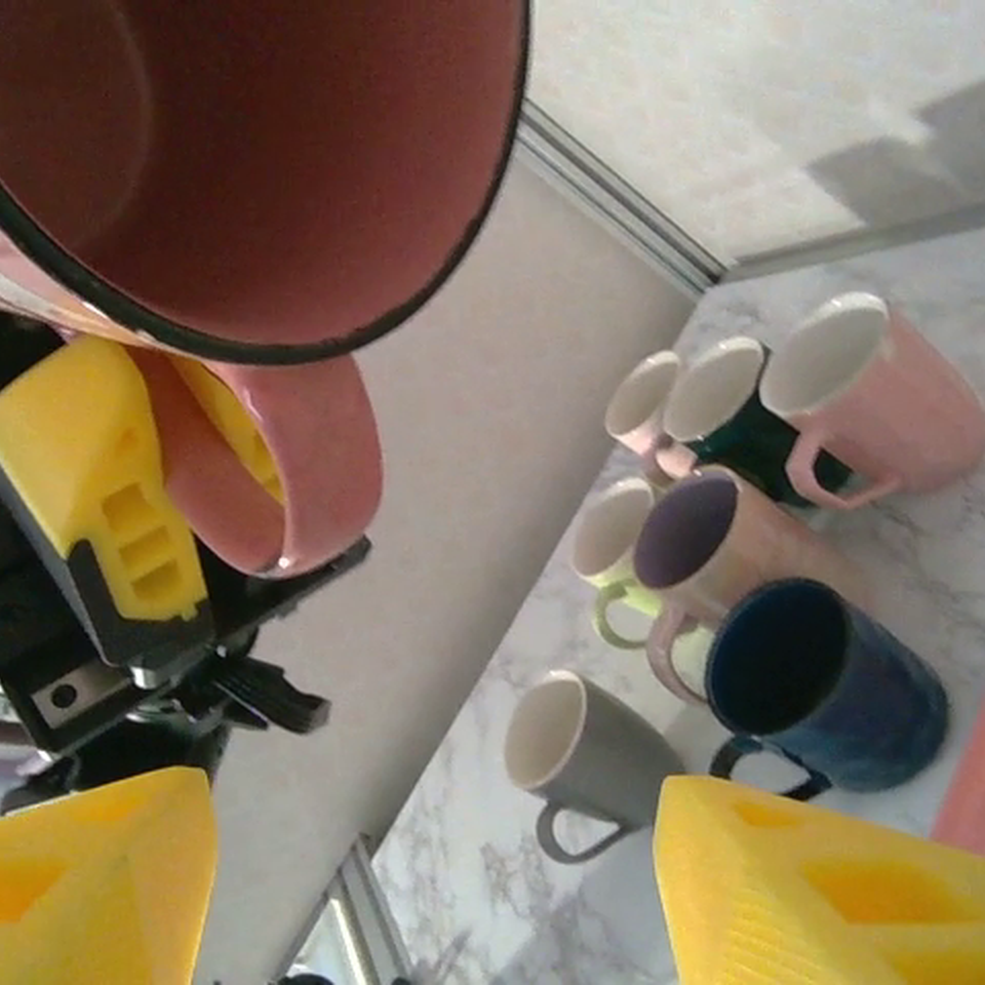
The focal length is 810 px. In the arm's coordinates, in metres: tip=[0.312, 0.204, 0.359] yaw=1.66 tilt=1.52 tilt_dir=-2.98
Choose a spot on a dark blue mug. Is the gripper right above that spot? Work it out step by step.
Dark blue mug: at (848, 672)
Going straight down, the gripper lands: right of the picture
Error right in the picture ≈ -0.022 m
Error up in the picture ≈ 0.221 m
Picture right, in the arm's axes = (cos(yaw), sin(yaw)) = (cos(1.66), sin(1.66)) = (-0.089, 0.996)
Picture up, in the arm's axes = (-sin(yaw), cos(yaw)) = (-0.996, -0.089)
Move = error right × picture right + error up × picture up = -0.022 × (-0.089, 0.996) + 0.221 × (-0.996, -0.089) = (-0.218, -0.042) m
New position = tip + move = (0.312, 0.204) + (-0.218, -0.042) = (0.094, 0.162) m
Length of the move = √((-0.218)² + (-0.042)²) = 0.222 m
Lined up (within 0.02 m)? 0.222 ≥ 0.02, so no
